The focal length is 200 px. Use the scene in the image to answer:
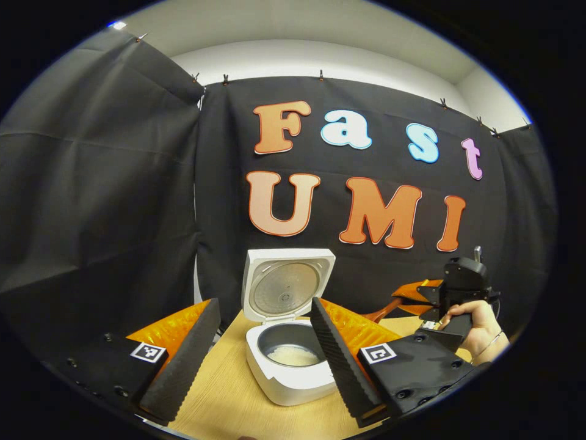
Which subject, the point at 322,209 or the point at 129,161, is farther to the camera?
the point at 322,209

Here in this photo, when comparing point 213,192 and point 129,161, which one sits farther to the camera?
point 213,192

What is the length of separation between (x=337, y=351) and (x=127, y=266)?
0.711 meters

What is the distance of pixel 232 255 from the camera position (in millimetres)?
937

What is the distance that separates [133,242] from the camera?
0.510 meters

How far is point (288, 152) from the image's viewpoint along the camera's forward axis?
33.39 inches

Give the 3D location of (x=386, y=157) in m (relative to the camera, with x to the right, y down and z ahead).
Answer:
(0.445, -0.325, 0.796)

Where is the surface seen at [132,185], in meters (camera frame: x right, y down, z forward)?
(-0.543, -0.140, 0.495)

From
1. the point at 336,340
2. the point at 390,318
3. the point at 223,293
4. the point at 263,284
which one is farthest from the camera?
the point at 223,293

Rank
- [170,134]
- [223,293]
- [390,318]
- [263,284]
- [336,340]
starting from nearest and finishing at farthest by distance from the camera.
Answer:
[336,340], [263,284], [170,134], [390,318], [223,293]

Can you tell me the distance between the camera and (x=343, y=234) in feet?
2.747

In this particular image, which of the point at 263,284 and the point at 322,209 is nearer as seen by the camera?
the point at 263,284

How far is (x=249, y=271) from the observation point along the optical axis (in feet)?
1.355

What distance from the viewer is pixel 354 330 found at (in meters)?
0.100

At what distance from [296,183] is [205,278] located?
73.0cm

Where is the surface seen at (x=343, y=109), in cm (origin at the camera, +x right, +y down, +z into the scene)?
(27.4, -61.2, 80.3)

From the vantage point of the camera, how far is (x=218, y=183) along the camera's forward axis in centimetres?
90.0

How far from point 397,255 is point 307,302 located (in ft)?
1.749

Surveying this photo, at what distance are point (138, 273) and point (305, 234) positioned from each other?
714 mm

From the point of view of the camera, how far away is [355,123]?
2.631 feet

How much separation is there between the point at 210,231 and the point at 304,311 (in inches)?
25.37

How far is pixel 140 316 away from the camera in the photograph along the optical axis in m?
0.490

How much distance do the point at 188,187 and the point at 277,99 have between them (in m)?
0.693
